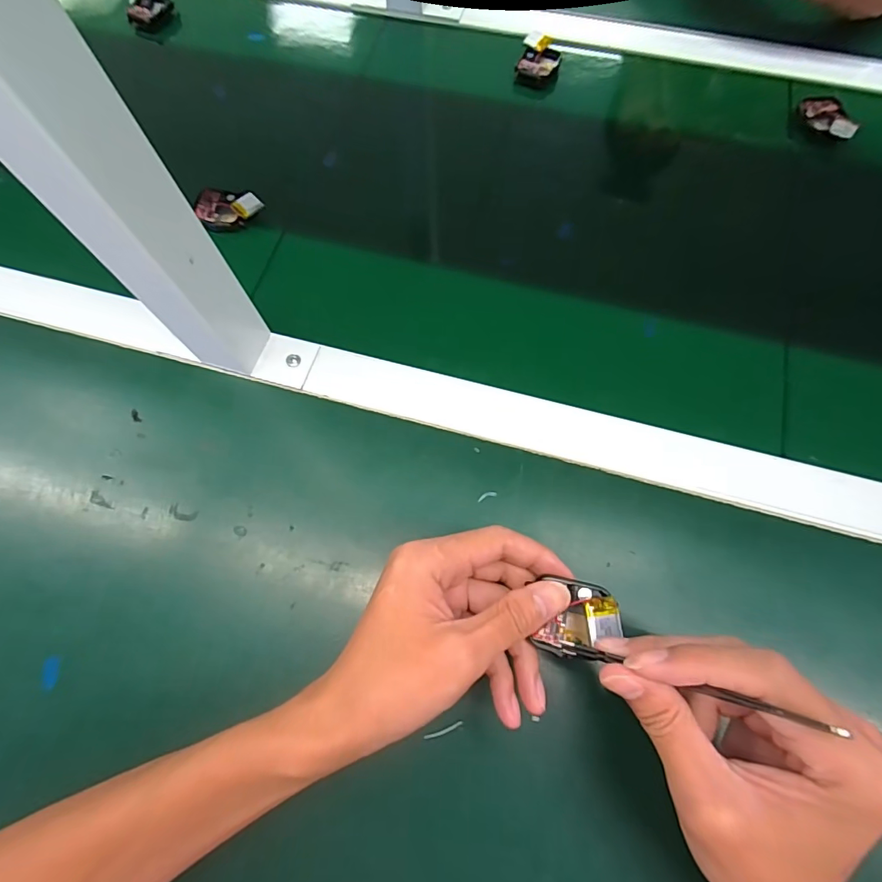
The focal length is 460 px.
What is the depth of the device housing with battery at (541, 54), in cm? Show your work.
Endpoints: (538, 33), (538, 81)
True size ≈ 4.7 cm
Size in the image = 81 - 33 = 48 px
Depth = focal length * true size / size in the image = 460 * 4.7 / 48 = 45.0 cm
